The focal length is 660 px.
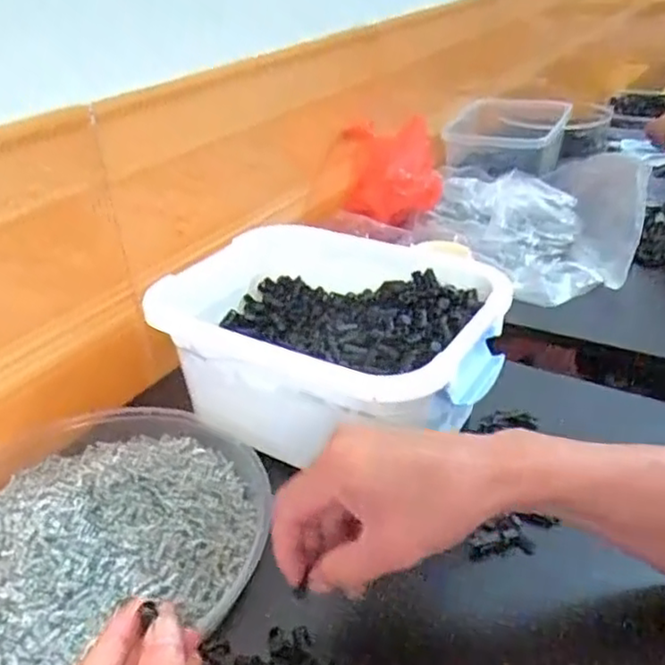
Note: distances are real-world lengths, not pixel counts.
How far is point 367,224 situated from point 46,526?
1.673 feet

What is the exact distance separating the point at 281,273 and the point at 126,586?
31.4 cm

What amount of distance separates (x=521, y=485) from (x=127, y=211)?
0.39 metres

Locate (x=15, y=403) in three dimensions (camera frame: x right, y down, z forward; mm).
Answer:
(-245, 55, 512)

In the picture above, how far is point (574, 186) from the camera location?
87.5 cm

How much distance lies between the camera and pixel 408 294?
21.70 inches

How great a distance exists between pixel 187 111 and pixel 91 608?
1.343 feet

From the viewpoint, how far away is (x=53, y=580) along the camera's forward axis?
40.4 centimetres

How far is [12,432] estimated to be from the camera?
1.676 ft

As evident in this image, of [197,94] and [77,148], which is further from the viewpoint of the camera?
[197,94]

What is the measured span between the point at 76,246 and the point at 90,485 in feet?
0.62

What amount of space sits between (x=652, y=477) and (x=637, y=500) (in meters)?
0.01

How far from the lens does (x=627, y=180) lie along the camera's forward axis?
0.82 m

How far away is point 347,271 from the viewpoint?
599 millimetres

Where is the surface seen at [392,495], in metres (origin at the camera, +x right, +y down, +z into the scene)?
(0.031, 0.083, 0.340)

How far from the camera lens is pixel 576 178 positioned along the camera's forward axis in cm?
87.5

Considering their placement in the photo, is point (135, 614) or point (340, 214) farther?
point (340, 214)

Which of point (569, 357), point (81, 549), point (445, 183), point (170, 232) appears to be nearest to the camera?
point (81, 549)

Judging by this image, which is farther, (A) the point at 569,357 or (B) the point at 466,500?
(A) the point at 569,357

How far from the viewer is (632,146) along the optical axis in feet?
3.92

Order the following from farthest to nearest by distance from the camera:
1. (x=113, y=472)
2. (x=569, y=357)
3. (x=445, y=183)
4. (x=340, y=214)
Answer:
(x=445, y=183) → (x=340, y=214) → (x=569, y=357) → (x=113, y=472)

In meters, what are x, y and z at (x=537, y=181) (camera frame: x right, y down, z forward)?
(0.261, -0.192, 0.845)

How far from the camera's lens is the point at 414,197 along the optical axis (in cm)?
82.3
